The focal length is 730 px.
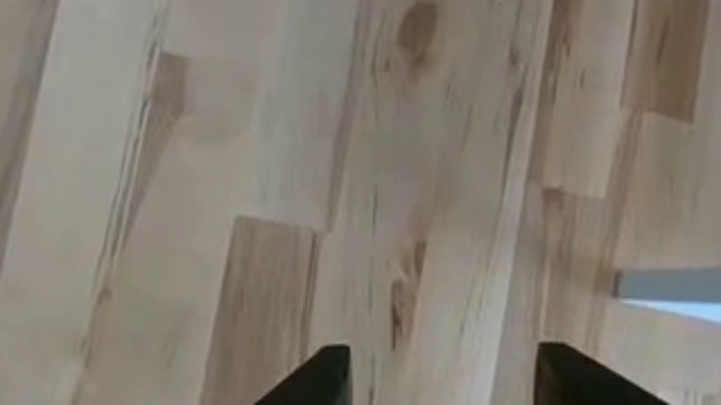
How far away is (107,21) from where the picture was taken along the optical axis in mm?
321

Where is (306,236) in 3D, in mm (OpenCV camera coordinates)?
(-24, 16, 330)

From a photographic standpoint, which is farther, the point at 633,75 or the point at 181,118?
the point at 633,75

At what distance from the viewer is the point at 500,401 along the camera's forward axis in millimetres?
342

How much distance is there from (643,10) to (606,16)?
0.071 feet

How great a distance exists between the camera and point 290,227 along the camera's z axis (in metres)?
0.329

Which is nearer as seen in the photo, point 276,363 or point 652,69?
point 276,363

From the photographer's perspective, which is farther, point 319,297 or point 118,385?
point 319,297

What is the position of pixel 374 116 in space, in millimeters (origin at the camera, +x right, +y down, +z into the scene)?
(7, -39, 343)

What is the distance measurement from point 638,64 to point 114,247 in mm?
269

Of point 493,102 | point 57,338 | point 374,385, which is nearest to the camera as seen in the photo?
point 57,338

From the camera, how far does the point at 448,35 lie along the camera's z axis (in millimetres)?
355

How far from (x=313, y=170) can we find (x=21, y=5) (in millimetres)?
139

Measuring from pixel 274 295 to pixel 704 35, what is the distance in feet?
0.858

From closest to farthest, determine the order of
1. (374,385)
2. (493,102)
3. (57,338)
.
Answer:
(57,338) → (374,385) → (493,102)

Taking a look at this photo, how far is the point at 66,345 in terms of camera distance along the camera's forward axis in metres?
0.304

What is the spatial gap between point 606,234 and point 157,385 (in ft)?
0.736

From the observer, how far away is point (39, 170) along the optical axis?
309 millimetres

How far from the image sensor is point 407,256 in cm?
33.9

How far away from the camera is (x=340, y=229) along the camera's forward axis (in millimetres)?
334

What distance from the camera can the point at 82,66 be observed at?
0.317m

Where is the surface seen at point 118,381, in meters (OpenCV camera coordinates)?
(-0.101, 0.075, 0.307)
